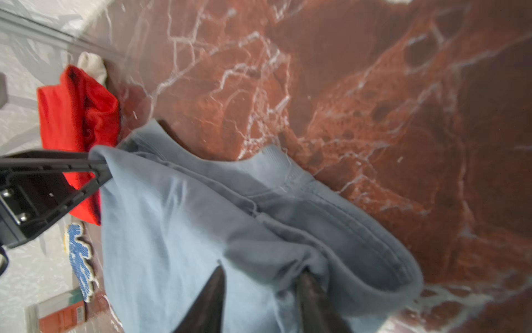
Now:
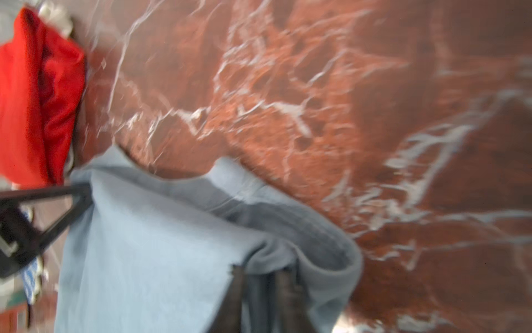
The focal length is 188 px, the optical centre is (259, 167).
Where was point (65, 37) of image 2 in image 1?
[101, 82]
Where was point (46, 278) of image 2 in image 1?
[97, 284]
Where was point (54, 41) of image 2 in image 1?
[93, 90]
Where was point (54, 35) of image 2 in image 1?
[92, 85]
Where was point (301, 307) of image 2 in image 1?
on the gripper
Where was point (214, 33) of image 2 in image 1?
[233, 117]
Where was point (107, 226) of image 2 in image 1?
[145, 273]
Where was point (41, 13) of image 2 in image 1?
[80, 63]
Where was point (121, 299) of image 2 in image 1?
out of view
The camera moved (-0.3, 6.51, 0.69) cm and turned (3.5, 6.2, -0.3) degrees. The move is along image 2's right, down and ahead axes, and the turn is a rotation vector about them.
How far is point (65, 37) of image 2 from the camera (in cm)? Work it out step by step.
Match in image 1: (101, 82)
Lens distortion: small, but non-square pixels can throw off triangulation
Depth: about 26.6 cm
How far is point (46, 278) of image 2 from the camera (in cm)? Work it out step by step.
Match in image 1: (97, 284)
Lens distortion: small, but non-square pixels can throw off triangulation
Depth: about 32.4 cm
